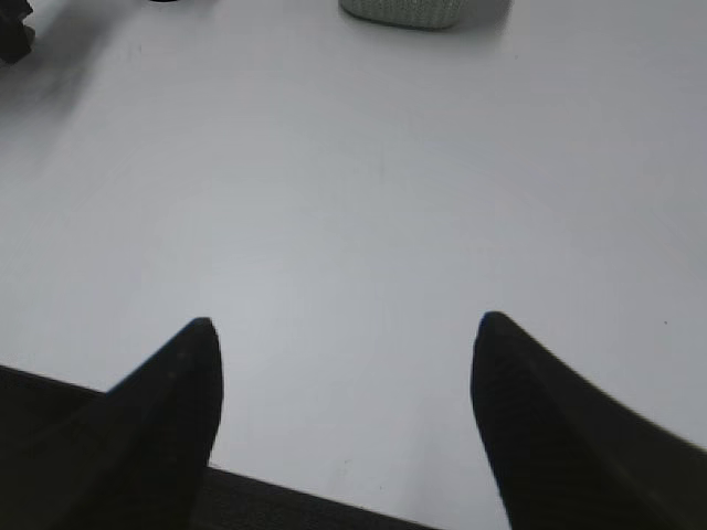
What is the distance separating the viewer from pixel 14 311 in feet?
1.168

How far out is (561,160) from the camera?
426 mm

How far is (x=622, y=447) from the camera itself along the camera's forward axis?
0.233 feet

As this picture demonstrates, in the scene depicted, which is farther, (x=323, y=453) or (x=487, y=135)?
(x=487, y=135)

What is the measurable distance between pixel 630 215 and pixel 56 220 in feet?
1.364

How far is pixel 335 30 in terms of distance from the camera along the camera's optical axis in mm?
494

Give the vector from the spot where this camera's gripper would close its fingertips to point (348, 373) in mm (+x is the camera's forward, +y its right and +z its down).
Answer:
(219, -3, 56)

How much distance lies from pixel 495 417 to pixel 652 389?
0.942 ft

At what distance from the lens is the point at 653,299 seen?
370 mm

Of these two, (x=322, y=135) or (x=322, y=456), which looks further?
(x=322, y=135)

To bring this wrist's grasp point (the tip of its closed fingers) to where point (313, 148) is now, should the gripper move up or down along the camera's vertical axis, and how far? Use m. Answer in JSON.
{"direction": "up", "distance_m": 0.101}

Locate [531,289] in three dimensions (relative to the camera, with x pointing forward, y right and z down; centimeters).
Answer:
(37.1, 12.0, 3.1)

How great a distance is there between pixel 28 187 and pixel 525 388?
41.9cm

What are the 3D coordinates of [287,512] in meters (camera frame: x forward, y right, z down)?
(0.307, -0.038, 0.151)

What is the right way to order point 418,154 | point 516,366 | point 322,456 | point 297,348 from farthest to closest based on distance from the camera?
point 418,154 → point 297,348 → point 322,456 → point 516,366

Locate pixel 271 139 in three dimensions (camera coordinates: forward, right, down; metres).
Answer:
(0.431, -0.067, -0.083)

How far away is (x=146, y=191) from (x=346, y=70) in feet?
0.644

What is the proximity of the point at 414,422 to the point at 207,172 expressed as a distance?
23.6 cm

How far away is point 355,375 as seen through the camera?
0.340m

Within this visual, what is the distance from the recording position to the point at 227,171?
0.414 m

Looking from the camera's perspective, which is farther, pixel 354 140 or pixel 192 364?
pixel 354 140

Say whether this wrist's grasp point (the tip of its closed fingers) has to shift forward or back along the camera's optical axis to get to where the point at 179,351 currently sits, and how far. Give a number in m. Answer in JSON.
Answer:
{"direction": "back", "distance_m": 0.021}

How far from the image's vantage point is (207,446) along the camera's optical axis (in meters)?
0.109

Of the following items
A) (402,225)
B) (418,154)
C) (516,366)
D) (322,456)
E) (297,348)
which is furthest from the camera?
(418,154)

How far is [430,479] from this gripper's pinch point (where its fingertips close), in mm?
225

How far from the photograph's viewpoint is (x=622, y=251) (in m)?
0.387

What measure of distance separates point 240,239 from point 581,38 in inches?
14.03
